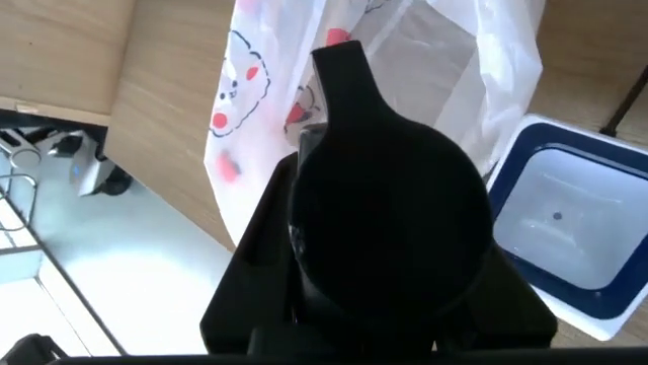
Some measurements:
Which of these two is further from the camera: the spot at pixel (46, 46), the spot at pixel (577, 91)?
spot at pixel (46, 46)
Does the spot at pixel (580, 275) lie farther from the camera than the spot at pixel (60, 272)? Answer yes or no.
no
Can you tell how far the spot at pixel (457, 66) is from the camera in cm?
25.7
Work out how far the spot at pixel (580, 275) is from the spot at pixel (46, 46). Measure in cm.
64.7
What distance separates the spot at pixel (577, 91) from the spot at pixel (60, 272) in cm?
269.8
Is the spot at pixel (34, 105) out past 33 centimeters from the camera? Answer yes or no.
yes
